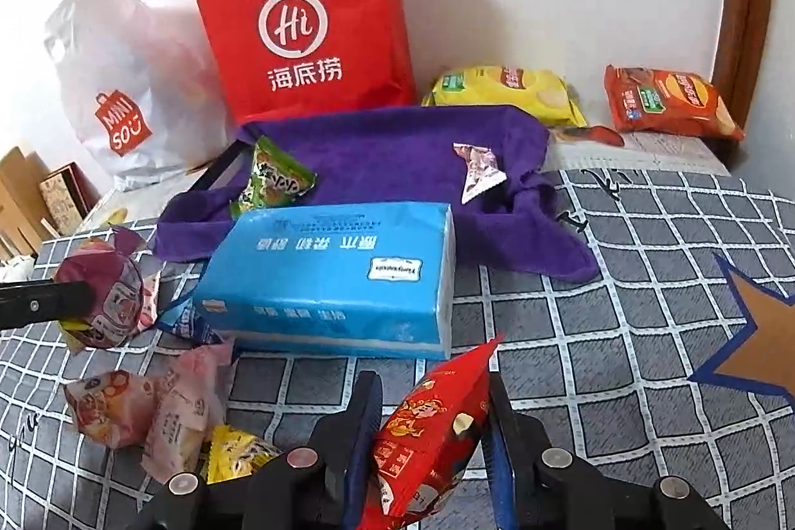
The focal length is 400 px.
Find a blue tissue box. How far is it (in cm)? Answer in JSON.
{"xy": [309, 278], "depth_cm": 20.8}
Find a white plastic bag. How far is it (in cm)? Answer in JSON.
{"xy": [141, 96], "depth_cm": 35.5}
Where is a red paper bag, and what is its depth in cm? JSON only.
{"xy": [301, 11], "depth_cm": 33.9}
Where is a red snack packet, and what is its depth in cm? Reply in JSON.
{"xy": [423, 450], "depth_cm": 8.4}
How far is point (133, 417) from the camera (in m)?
0.18
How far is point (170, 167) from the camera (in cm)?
44.8
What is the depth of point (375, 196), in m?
0.35
